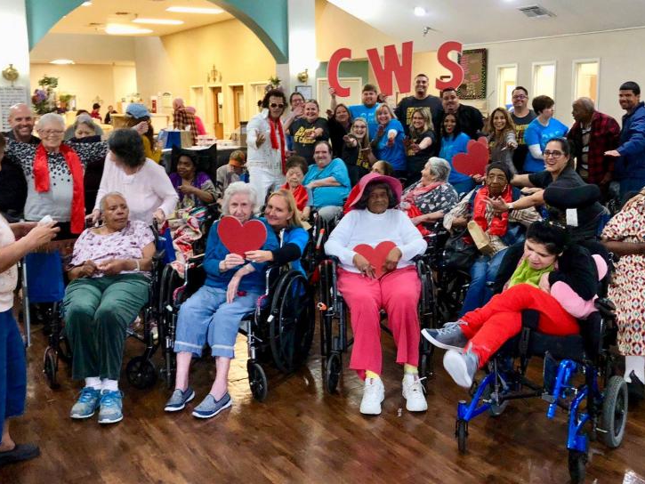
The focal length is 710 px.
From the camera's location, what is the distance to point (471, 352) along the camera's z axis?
8.62 feet

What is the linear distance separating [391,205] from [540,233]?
3.30ft

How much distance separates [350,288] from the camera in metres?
3.37

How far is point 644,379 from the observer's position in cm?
333

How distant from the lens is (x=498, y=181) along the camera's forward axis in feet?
12.8

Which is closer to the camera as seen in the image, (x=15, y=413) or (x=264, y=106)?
(x=15, y=413)

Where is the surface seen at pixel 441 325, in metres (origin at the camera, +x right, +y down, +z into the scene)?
(0.71, 0.50, 4.25)

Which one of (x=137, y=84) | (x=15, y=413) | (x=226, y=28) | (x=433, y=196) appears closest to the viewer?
(x=15, y=413)

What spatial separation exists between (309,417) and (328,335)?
53 cm

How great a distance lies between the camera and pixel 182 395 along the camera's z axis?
3245 millimetres

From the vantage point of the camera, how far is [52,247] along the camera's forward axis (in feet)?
12.0

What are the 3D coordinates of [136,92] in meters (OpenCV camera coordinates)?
(-5.01, -4.04, 19.15)

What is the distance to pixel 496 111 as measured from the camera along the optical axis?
17.6 feet

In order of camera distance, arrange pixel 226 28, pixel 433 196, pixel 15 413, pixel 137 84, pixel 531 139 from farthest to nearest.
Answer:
pixel 137 84, pixel 226 28, pixel 531 139, pixel 433 196, pixel 15 413

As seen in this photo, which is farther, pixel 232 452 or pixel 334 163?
pixel 334 163

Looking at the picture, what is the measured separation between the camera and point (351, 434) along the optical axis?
297 centimetres

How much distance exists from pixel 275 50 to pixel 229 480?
282 inches

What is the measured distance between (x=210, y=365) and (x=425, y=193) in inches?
65.9

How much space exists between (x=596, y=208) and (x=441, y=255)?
1.04 m

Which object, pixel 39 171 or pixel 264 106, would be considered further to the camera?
pixel 264 106

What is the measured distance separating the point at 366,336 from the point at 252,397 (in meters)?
0.64

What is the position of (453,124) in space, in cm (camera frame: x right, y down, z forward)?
(100, -90, 545)

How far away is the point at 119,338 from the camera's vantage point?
316 centimetres
